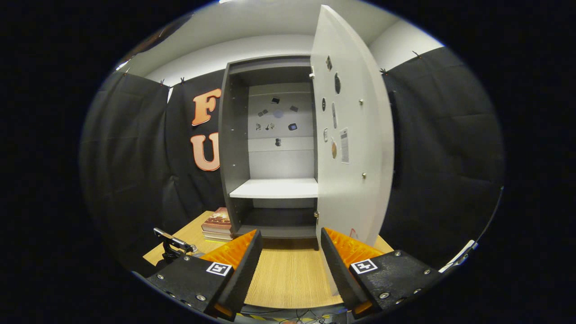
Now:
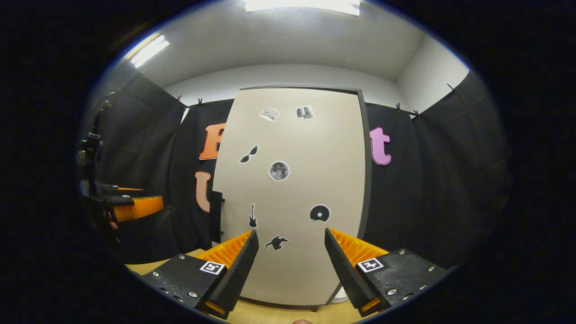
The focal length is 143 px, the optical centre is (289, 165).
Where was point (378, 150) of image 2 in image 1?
hidden
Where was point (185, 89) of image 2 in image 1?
[166, 72]
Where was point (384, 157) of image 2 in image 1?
hidden
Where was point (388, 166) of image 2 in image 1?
hidden
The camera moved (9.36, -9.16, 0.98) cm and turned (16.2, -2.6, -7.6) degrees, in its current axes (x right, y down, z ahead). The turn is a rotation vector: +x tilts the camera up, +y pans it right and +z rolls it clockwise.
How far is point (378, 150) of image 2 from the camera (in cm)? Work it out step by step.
Same point in image 1: hidden, so can't triangulate
Depth by eye ≈ 83.2 cm
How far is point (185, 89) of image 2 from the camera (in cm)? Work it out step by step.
Same point in image 1: (166, 72)
Lens distortion: too large to triangulate
Depth by eye ≈ 126.7 cm
